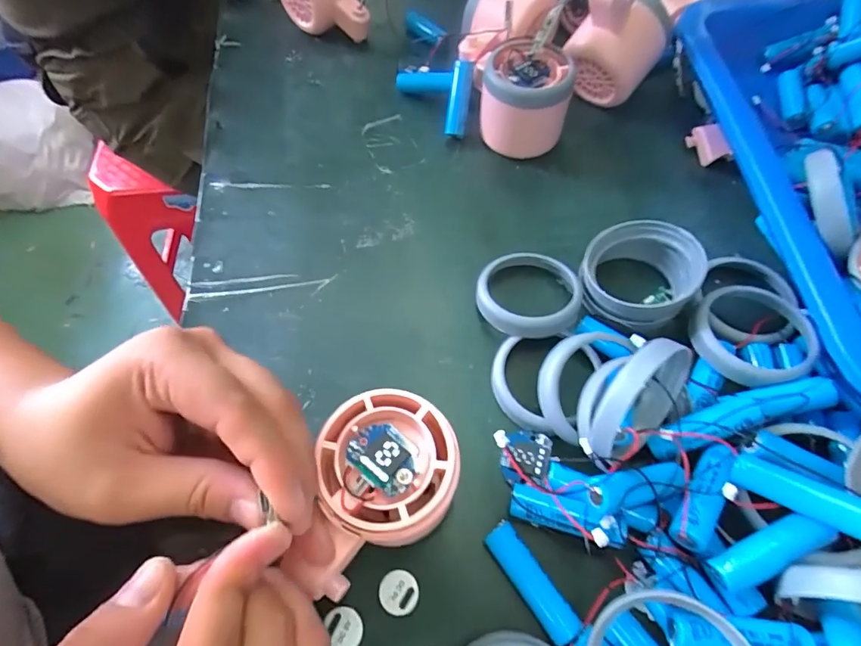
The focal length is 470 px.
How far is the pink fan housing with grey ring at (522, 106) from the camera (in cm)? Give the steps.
Edges: (527, 37), (527, 159)
Physical size ~ 8.3 cm
Size in the image = 159 - 37 = 122 px
Depth = focal length * physical size / size in the image = 470 * 8.3 / 122 = 32.0 cm
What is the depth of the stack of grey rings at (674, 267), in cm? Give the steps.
Edges: (579, 274), (707, 274)
Physical size ~ 7.2 cm
Size in the image = 707 - 579 = 128 px
Depth = focal length * physical size / size in the image = 470 * 7.2 / 128 = 26.4 cm
